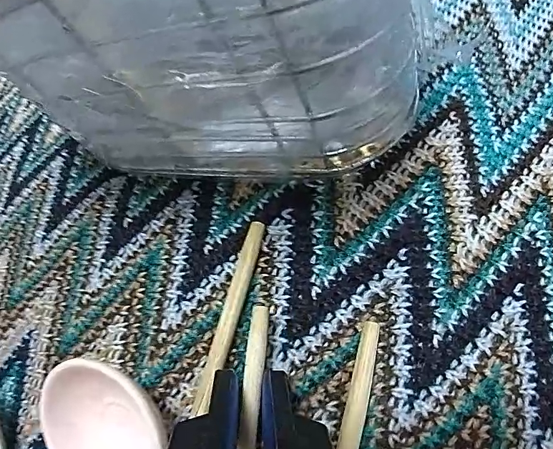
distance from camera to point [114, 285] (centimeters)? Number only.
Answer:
15.6
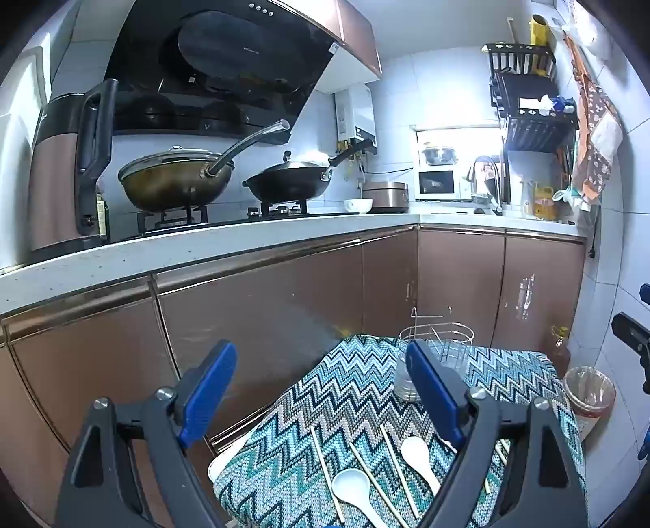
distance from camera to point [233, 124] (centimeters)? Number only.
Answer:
84.2
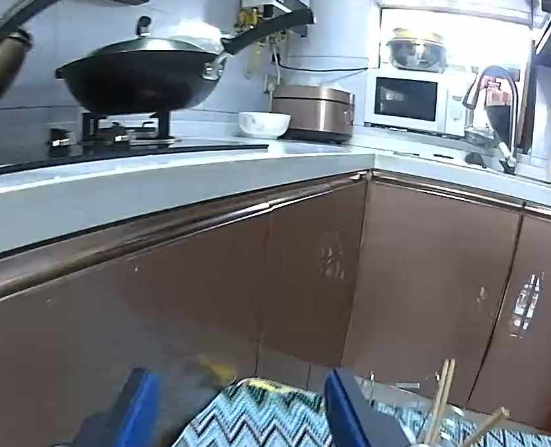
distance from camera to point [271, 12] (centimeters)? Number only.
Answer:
134.8
